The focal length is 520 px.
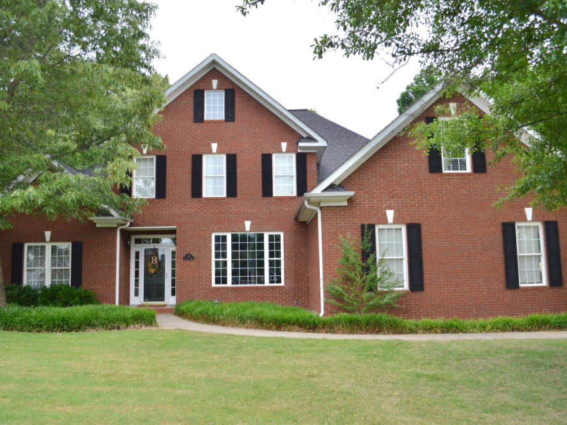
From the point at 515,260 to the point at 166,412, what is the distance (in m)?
11.3

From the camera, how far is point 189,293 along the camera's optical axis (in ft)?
56.0

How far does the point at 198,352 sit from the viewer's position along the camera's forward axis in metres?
9.20

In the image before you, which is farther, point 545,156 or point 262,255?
point 262,255

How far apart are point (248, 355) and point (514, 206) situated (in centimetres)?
926

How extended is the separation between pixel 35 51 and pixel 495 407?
46.3 feet

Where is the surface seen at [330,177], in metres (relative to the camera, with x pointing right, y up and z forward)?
(1.23, 0.92, 13.50)

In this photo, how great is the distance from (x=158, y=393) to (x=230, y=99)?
1318cm

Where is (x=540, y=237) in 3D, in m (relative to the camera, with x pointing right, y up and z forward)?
(7.13, -0.69, 14.30)

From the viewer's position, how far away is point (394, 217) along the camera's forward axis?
14.0m

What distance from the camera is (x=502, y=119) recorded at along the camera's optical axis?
27.9 feet

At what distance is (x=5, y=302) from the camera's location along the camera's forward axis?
1416 cm

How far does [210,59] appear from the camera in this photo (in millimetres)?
17673

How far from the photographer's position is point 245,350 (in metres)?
9.33

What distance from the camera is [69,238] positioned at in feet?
55.2

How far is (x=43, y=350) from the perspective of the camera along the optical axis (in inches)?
370

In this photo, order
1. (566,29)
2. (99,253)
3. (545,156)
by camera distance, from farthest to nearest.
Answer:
(99,253), (545,156), (566,29)

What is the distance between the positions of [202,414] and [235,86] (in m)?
14.1

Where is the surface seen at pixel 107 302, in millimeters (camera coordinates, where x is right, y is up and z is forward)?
(-5657, -2900, 16566)

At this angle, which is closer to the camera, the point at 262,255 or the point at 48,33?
the point at 48,33

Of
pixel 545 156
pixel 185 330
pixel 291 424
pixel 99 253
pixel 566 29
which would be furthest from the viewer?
pixel 99 253

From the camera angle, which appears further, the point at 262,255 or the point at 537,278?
the point at 262,255

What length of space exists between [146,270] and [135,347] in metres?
8.78
